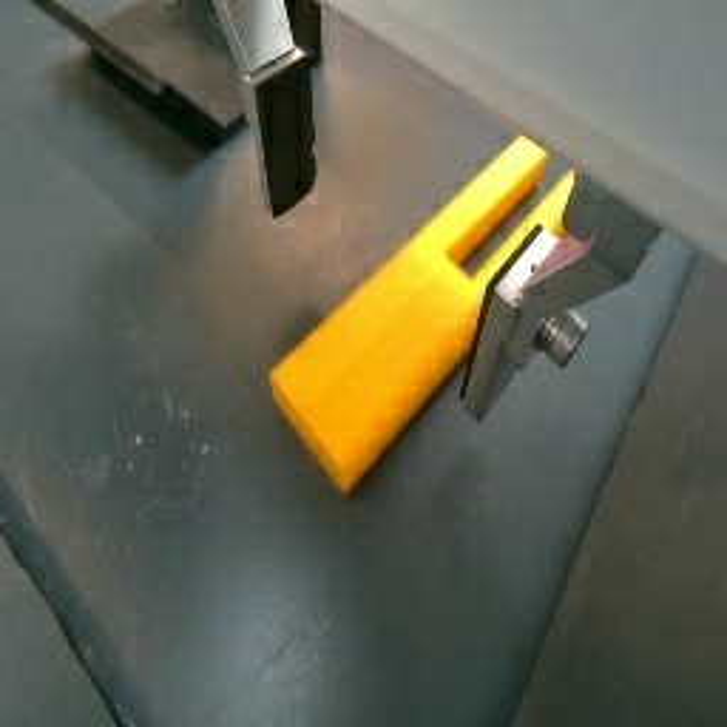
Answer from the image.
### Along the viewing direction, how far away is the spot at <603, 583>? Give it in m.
0.119 m

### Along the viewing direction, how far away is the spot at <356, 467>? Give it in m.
0.140 m

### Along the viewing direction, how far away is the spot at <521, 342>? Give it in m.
0.107 m

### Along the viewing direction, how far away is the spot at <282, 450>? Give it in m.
0.154 m

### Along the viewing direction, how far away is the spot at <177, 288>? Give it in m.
0.186 m

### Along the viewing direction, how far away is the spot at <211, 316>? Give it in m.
0.179 m

